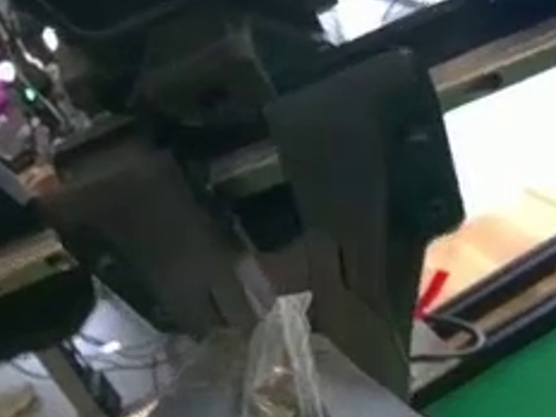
1. What's the z-distance of the surface at <73, 53> from the camera?
A) 57.7 centimetres
B) 16.1 centimetres
C) 109.0 centimetres
D) 30.5 centimetres
B
2. how far apart the surface at <233, 75> and the surface at <123, 190>
A) 3.2 centimetres
B) 5.2 centimetres
A
3. I need the actual distance from the surface at <466, 341> to the surface at <535, 13>, not the on-screen one.
A) 48.0 centimetres
B) 23.3 centimetres
C) 11.3 centimetres
D) 5.5 centimetres
A
4. How far does the surface at <535, 13> lie from the point of view of this shot?
A) 16.1 centimetres
B) 7.5 centimetres
C) 3.5 centimetres
A
5. What's the distance to the surface at <123, 190> from the camera position?
A) 133.5 centimetres
B) 31.0 centimetres
C) 14.9 centimetres
D) 64.3 centimetres
C
